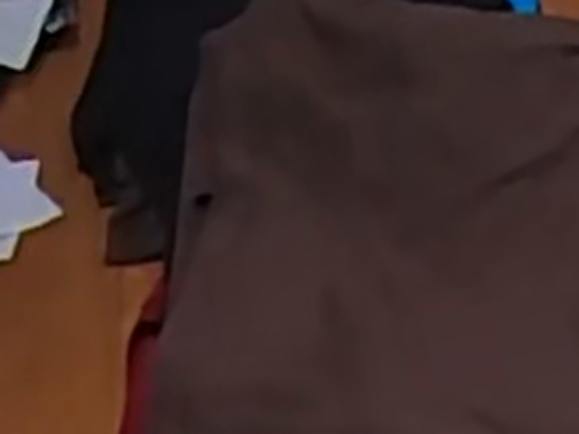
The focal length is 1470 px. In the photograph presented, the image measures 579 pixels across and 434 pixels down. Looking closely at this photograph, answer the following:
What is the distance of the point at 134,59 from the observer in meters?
1.285

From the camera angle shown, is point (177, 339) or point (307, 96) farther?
point (307, 96)

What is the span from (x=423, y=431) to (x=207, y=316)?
0.194 meters

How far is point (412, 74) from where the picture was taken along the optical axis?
3.484 ft

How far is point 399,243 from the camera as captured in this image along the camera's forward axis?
976 millimetres

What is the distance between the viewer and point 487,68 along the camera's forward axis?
106.9 cm

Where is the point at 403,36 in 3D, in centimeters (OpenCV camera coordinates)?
(8.3, -13.1, 107.7)

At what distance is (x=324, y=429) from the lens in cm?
80.9

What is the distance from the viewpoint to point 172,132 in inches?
46.95

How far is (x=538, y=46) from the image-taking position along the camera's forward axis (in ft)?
3.548

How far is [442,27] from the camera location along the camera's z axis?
1.083 m

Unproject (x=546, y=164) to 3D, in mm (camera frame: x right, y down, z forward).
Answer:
(181, -38, 1028)

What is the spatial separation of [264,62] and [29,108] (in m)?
0.351

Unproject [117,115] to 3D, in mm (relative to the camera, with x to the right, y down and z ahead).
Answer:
(-138, -82, 1223)

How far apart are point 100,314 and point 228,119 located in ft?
0.654

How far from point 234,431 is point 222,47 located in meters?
0.337

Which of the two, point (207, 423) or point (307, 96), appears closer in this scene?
point (207, 423)

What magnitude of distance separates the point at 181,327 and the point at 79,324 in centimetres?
22.7

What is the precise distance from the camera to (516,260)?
0.962 metres

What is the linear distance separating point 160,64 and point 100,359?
266 millimetres
